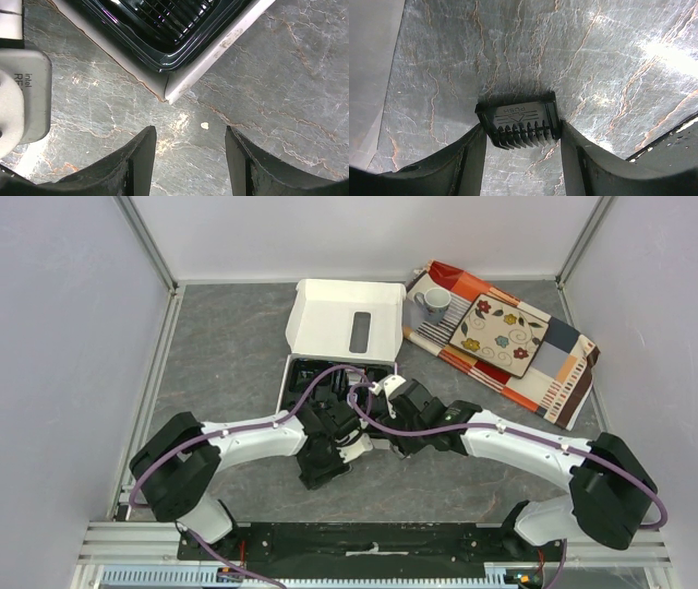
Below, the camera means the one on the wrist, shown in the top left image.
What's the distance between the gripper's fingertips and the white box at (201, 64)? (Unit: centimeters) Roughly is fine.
4 centimeters
